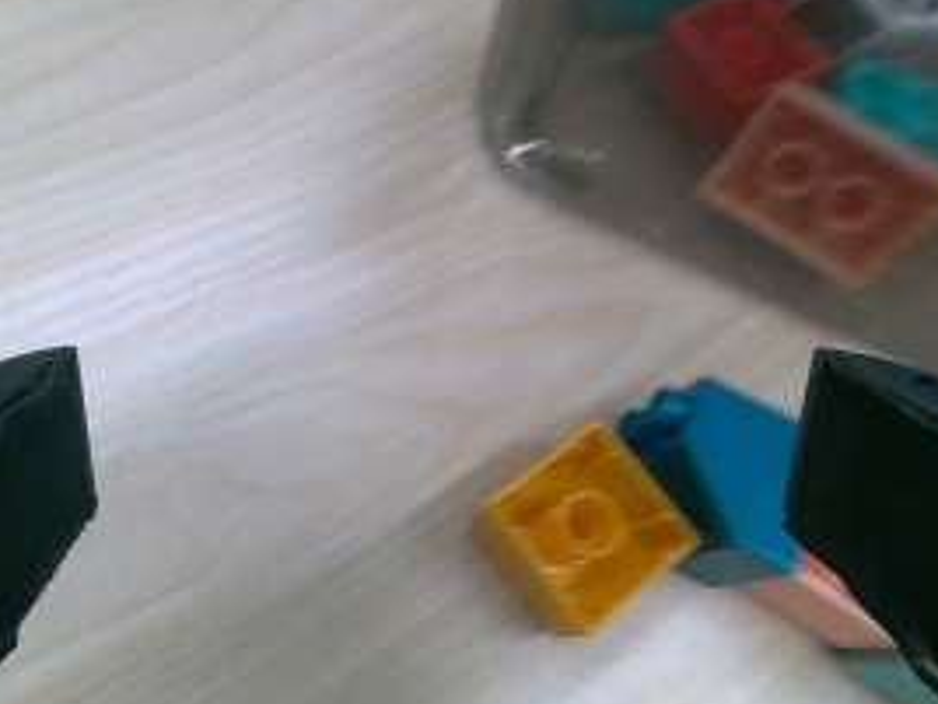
[INFO] the square orange plastic brick at <582, 530> grasp width: 3.6 cm
